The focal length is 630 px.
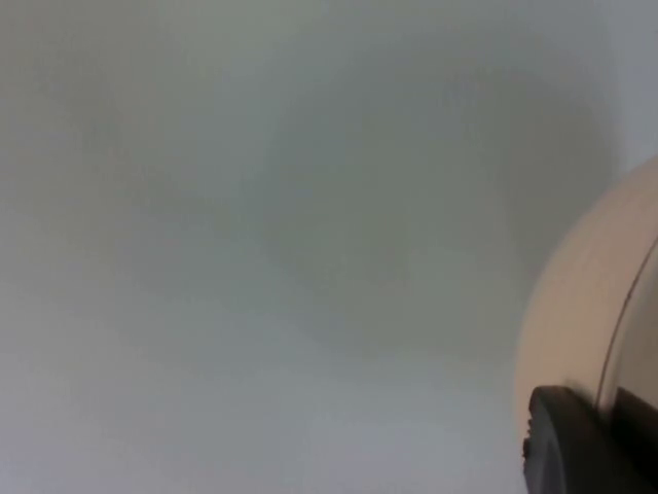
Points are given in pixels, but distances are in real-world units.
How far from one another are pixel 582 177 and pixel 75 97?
7.83 inches

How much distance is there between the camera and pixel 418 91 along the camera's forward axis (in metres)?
0.245

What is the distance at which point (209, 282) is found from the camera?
0.776 feet

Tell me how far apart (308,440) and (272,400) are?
0.87 inches

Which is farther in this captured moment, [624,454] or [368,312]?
[368,312]

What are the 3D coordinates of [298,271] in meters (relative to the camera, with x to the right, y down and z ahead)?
(-0.013, 0.005, 0.243)

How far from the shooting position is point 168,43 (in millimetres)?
226

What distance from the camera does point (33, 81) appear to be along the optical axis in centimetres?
21.8

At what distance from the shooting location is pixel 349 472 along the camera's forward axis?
0.255 m

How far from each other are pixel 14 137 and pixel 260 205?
3.41 inches

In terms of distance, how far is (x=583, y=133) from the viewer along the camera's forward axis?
26.2cm

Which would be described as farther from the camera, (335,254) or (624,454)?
(335,254)

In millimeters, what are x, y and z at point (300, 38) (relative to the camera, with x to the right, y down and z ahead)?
(-12, -81, 235)

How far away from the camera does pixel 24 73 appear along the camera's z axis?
217mm

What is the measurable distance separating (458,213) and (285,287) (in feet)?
0.247

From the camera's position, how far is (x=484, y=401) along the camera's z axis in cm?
26.4

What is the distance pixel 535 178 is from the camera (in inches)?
10.22

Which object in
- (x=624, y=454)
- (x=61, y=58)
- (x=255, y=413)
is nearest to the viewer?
(x=624, y=454)

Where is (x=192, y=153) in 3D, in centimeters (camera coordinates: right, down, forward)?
(-5.1, -3.8, 23.1)

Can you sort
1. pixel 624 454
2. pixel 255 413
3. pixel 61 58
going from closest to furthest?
pixel 624 454 < pixel 61 58 < pixel 255 413

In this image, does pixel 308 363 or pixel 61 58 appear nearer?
pixel 61 58

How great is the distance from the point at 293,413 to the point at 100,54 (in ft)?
0.491

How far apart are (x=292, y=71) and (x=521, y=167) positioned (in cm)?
10.0
